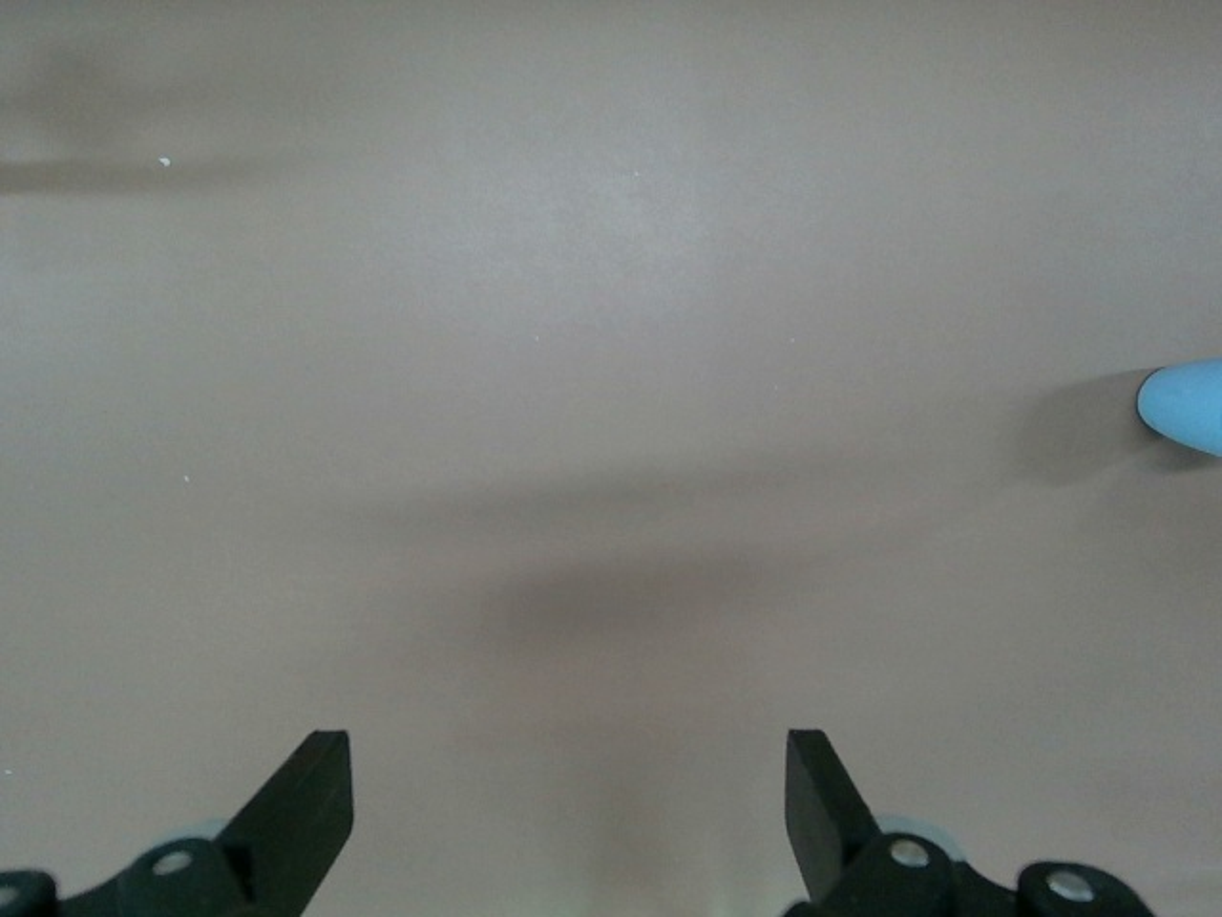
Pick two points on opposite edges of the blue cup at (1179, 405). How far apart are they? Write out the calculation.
Real size ≈ 6.1 cm
Edge pixels: (1179, 365), (1179, 444)
Size in the image = 444 − 365 = 79 px
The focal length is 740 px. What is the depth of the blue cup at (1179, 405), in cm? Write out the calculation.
Distance = focal length × real size / size in the image = 740 × 6.1 / 79 = 57.1 cm
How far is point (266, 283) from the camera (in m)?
0.571
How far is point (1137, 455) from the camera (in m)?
0.607
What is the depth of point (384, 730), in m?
0.657
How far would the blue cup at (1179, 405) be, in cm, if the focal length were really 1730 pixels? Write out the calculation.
Distance = focal length × real size / size in the image = 1730 × 6.1 / 79 = 133.6 cm
